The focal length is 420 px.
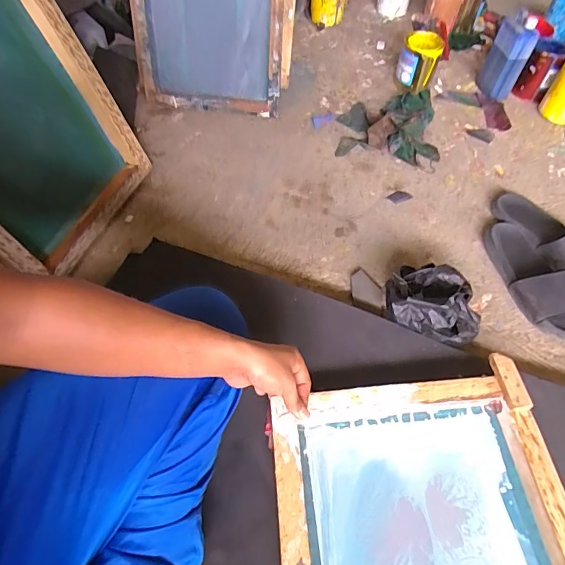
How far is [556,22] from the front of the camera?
1205mm

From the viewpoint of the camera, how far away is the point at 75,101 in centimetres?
77.1

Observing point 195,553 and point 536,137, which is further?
point 536,137

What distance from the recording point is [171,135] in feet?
3.403

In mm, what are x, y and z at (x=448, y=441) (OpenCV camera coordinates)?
(244, 232, 630)

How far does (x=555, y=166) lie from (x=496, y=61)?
0.323 metres

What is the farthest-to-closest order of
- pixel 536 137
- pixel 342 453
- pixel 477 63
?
pixel 477 63 → pixel 536 137 → pixel 342 453

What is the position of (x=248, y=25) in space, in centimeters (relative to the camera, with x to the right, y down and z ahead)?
(-8.0, -61.6, 98.1)

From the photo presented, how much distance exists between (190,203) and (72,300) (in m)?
0.548

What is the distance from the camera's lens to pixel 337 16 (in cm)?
133.0

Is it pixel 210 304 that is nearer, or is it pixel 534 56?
pixel 210 304

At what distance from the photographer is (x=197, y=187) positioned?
94.8 cm

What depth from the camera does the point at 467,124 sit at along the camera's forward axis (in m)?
1.085

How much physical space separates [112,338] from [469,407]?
525 millimetres

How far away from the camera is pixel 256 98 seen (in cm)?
105.2

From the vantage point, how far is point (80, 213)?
0.798 meters

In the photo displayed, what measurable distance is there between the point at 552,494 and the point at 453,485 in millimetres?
122

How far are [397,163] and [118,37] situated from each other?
826mm

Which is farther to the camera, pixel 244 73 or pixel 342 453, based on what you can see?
pixel 244 73

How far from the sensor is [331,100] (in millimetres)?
1132

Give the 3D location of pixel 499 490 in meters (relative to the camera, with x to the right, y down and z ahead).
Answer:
(0.302, 0.288, 0.600)

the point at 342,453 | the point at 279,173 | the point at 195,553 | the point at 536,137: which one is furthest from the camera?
the point at 536,137

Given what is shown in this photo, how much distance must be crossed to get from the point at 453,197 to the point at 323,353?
0.494 metres
